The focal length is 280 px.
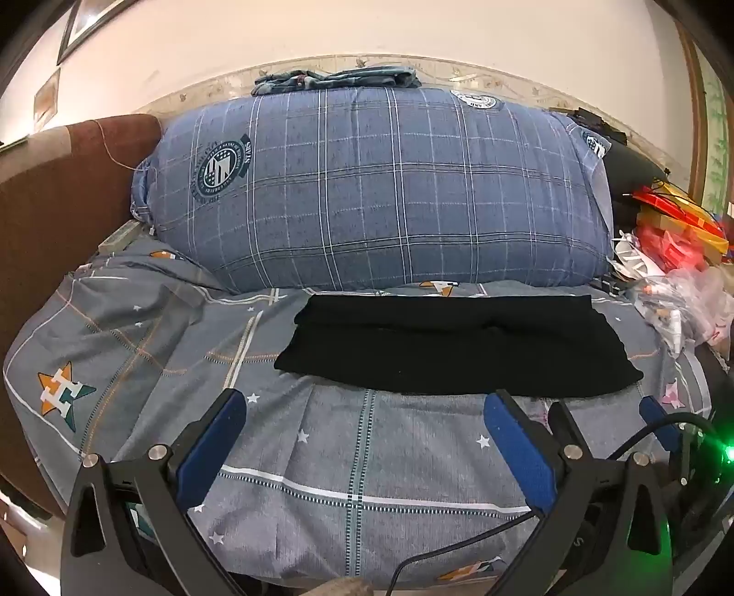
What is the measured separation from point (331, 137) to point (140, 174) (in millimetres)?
535

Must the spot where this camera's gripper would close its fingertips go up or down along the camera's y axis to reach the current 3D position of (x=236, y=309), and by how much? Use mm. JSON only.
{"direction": "up", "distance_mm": 33}

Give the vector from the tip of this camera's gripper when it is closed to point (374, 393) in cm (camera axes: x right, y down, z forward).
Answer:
(1.2, 7.2, 21.6)

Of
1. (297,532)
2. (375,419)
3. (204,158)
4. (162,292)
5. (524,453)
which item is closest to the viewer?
(524,453)

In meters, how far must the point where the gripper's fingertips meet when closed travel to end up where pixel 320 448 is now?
0.207

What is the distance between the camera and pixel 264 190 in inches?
21.23

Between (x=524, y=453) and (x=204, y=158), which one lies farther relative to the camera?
(x=204, y=158)

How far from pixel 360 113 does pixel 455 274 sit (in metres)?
0.419

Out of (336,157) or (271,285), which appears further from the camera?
(271,285)

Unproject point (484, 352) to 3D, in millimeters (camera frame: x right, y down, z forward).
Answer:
(168, 62, 370)

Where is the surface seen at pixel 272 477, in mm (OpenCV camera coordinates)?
(-101, 184, 257)

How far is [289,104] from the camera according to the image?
49.9 centimetres

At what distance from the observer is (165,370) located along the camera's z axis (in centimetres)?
38.4

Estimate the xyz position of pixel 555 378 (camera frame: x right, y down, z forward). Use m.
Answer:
(0.257, 0.095, 0.311)

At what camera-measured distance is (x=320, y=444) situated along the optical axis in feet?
0.962

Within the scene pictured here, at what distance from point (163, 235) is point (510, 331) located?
0.767m

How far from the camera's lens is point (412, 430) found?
11.99 inches

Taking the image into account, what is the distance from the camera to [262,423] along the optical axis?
0.307m

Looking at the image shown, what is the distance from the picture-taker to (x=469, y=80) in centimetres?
63.1

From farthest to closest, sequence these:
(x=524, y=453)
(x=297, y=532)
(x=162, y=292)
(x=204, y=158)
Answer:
(x=204, y=158)
(x=162, y=292)
(x=297, y=532)
(x=524, y=453)

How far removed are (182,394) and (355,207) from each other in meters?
0.470

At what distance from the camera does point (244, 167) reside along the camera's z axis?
52.4cm

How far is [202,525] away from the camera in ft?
0.642

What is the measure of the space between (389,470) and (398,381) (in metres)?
0.118

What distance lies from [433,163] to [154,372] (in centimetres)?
67.0

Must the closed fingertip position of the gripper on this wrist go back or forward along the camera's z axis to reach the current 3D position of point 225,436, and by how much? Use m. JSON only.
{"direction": "back", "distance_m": 0.042}

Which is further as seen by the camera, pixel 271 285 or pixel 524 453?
pixel 271 285
